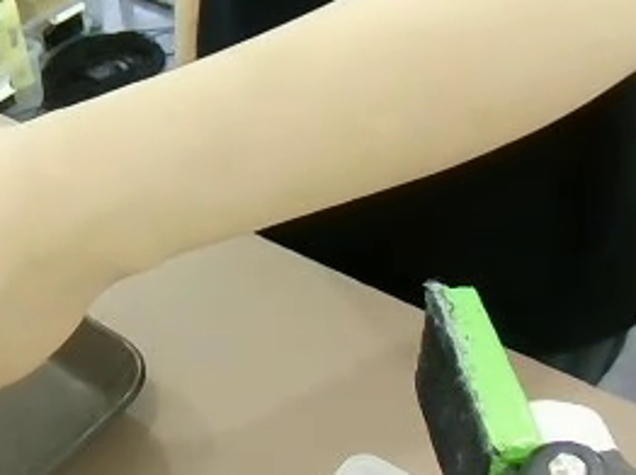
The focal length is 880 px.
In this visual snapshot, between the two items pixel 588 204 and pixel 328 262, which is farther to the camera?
pixel 328 262

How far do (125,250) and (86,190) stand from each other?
0.02 m

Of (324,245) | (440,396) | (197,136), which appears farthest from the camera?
(324,245)

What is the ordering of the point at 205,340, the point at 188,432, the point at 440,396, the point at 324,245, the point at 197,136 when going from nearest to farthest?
the point at 440,396 → the point at 197,136 → the point at 188,432 → the point at 205,340 → the point at 324,245

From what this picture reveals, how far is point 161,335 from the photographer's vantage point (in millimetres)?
465

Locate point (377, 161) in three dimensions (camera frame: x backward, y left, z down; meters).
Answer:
(-0.265, -0.018, -0.023)

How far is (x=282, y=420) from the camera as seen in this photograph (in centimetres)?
42.5

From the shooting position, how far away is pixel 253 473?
40.2 cm

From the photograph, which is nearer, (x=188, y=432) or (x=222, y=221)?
(x=222, y=221)

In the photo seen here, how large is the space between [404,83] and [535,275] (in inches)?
11.27

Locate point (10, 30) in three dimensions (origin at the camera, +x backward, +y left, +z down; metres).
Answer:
(-1.999, 0.740, -0.499)

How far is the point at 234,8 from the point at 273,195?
10.03 inches

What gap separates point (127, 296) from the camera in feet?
1.60

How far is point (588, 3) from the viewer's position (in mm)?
264

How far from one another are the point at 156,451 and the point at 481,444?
1.075ft

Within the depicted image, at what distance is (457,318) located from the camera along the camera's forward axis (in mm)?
127

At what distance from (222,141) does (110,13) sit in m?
2.46

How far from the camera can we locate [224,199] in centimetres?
25.4

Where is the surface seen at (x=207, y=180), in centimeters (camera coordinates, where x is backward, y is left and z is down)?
(-24.9, 3.1, -1.6)

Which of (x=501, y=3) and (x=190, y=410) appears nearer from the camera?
(x=501, y=3)

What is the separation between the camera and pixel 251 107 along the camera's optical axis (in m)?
0.25

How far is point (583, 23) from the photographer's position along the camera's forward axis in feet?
0.87
